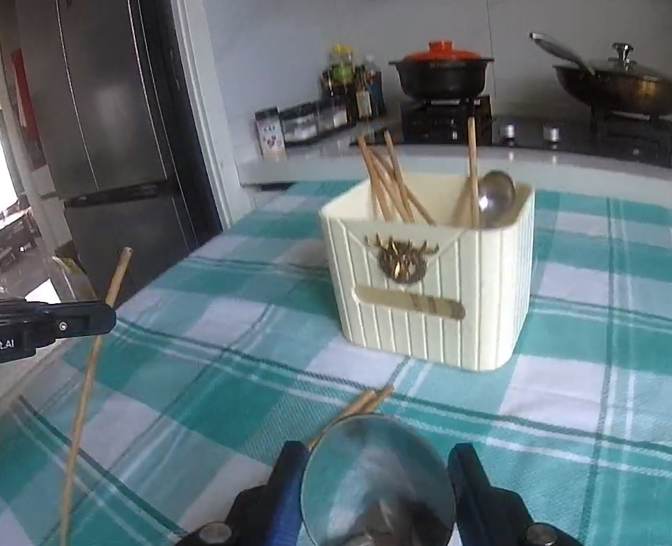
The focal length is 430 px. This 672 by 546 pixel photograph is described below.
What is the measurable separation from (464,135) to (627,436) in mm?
753

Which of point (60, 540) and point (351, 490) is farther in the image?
point (60, 540)

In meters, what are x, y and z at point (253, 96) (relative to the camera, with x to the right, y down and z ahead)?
(-0.208, -0.441, 0.985)

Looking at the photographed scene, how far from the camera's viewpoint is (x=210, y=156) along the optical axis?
3.005 feet

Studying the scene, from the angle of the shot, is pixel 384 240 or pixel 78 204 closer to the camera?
pixel 384 240

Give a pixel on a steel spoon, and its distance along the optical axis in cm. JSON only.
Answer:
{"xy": [376, 498], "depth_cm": 10.1}

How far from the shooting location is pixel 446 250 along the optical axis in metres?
0.292

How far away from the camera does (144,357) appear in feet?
1.451

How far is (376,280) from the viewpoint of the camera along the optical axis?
34.2 centimetres

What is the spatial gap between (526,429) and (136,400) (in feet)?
1.162

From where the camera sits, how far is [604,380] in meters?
0.288

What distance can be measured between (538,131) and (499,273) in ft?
2.375

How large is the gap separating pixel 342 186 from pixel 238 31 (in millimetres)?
500

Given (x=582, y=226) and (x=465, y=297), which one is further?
(x=582, y=226)

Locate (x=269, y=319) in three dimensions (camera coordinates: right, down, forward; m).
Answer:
(-0.072, 0.049, 0.458)

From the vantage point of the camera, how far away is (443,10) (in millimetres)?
1078

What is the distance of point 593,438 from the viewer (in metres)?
0.244

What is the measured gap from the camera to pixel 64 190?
55.63 inches
